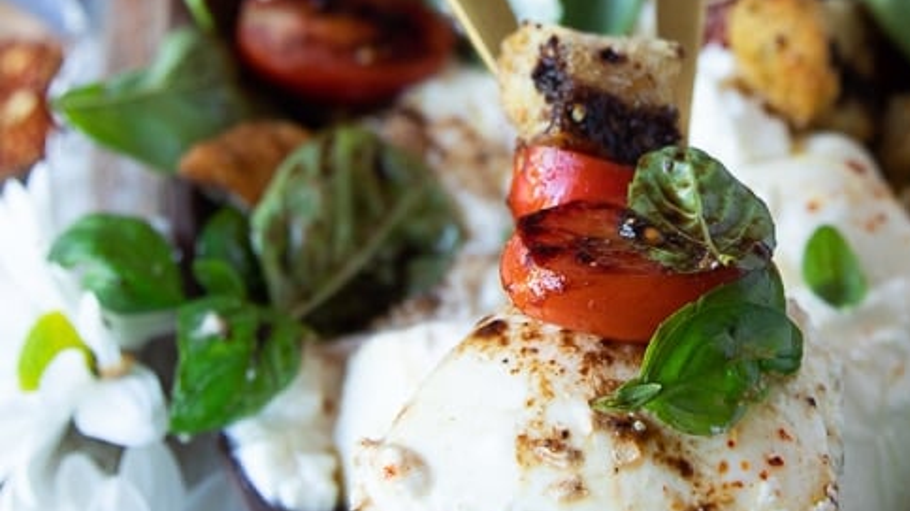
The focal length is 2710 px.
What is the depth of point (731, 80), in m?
0.530
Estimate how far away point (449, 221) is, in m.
0.525
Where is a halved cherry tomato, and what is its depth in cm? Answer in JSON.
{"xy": [594, 274], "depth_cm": 41.9}
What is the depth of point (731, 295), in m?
0.418
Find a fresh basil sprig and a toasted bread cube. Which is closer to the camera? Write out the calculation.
Fresh basil sprig: pixel (272, 268), depth ~ 50.9 cm
Toasted bread cube: pixel (590, 89), depth ~ 44.6 cm
Depths: 44.6 < 50.9
Closer: toasted bread cube
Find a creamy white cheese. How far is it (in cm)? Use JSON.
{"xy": [860, 342], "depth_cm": 48.9}
